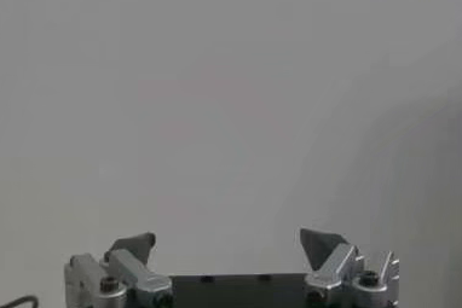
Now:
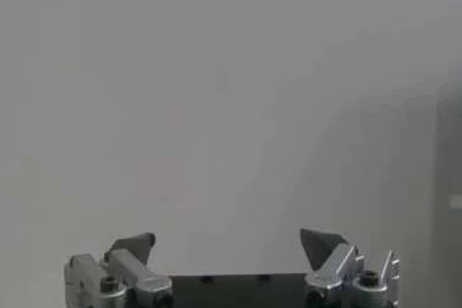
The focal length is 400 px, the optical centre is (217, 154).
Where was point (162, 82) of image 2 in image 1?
[198, 97]
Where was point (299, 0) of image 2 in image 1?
[331, 9]
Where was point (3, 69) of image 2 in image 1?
[48, 90]
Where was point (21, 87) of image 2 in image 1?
[65, 107]
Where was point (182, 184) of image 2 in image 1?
[219, 195]
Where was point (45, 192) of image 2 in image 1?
[90, 206]
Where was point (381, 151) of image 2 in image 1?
[420, 158]
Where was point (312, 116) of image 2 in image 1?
[348, 125]
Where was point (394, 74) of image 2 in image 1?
[432, 78]
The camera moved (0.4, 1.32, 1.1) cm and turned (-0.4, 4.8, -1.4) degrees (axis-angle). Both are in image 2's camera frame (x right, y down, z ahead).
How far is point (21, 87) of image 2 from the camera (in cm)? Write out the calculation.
In image 1: (65, 107)
Lens distortion: small
Without the rotation = (65, 107) rotated by (0.4, -4.8, 1.4) degrees = (26, 98)
Shift in y = 98 - 87 = 11 px
Pixels from centre = 98 - 154 = -56 px
Depth = (focal length · move down - pixels from centre · move ahead) / shift = (400 · 1.32 - (-56) · 1.1) / 11 = (528 - (-61.6)) / 11 = 589.6 / 11 = 53.6 cm
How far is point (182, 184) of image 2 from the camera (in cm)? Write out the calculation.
In image 1: (219, 195)
Lens distortion: small
Without the rotation = (219, 195) rotated by (0.4, -4.8, 1.4) degrees = (184, 192)
Shift in y = 192 - 184 = 8 px, too small to triangulate
Depth ≈ 55.2 cm
